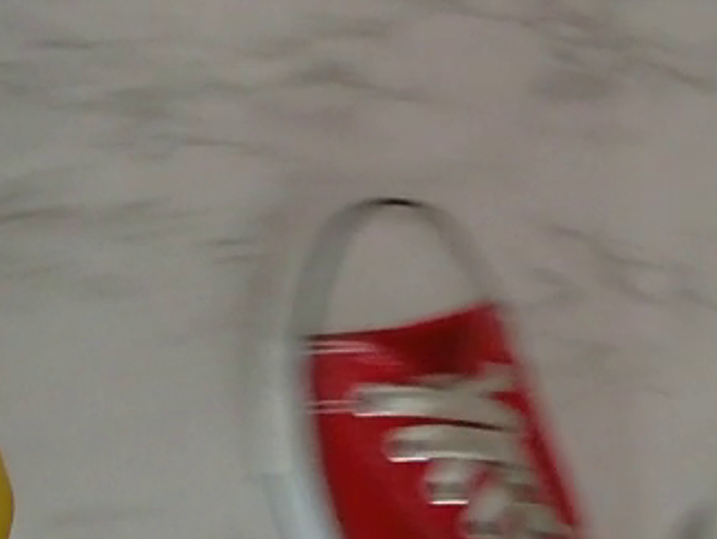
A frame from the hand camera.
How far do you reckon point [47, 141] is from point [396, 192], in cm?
13.2

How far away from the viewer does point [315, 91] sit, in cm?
35.5

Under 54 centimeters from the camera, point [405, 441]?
yes

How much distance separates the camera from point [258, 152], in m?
0.328

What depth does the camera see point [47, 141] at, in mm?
295

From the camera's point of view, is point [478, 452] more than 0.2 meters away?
yes

